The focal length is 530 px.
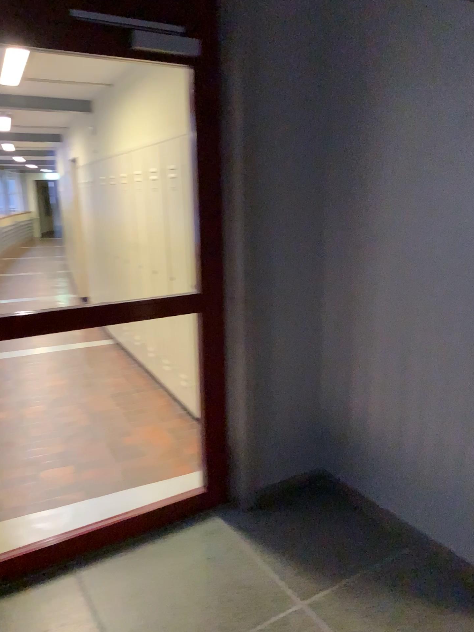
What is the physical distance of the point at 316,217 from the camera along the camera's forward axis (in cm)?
258

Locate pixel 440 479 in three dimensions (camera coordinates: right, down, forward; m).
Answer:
(0.83, 0.67, 2.15)

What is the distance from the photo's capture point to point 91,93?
14.6 feet

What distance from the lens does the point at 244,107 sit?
2.24 m

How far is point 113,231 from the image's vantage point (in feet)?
15.7

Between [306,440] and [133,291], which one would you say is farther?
[133,291]

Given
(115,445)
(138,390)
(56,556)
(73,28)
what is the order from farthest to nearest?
(138,390), (115,445), (56,556), (73,28)

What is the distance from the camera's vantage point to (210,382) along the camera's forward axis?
8.12 ft

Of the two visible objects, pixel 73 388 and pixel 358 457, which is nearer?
pixel 358 457

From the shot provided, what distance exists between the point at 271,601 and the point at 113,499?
1.05 metres

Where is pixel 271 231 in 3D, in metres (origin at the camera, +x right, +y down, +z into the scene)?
(0.16, -0.39, 2.46)

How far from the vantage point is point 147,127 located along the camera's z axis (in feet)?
11.8

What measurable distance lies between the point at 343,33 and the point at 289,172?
0.62 m

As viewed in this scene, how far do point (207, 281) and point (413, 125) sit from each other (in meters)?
1.06

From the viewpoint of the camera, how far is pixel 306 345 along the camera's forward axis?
2.72m

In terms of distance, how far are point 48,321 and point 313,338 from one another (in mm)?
1317

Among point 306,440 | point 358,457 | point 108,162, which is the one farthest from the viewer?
point 108,162

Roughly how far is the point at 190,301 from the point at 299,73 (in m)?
1.16

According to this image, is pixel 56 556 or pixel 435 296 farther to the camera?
pixel 56 556

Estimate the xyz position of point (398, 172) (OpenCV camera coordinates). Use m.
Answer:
(0.65, -0.58, 2.12)

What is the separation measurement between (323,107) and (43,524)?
2.34m

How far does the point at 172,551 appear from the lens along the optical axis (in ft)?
7.55

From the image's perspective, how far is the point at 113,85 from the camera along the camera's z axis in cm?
421
